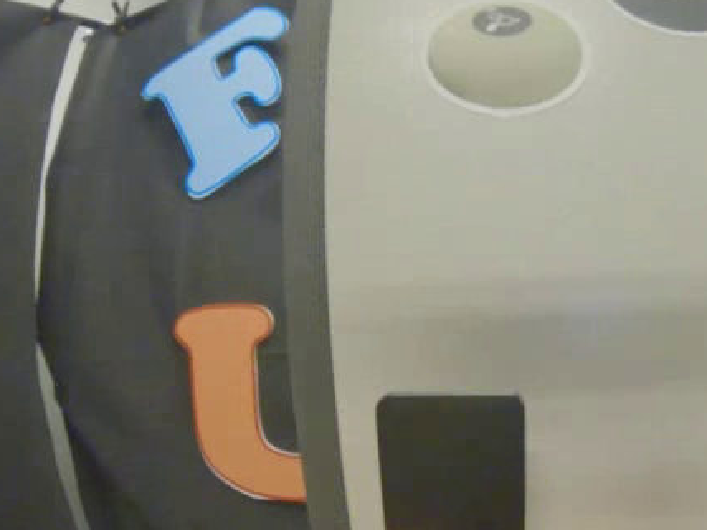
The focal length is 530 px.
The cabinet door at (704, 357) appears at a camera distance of 13.2 cm.
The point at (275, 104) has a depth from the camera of 89.6 cm.
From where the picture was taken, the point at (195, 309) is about 84.7 cm away.
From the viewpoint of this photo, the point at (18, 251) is 87.9 cm away.
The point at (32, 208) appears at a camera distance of 91.5 cm.
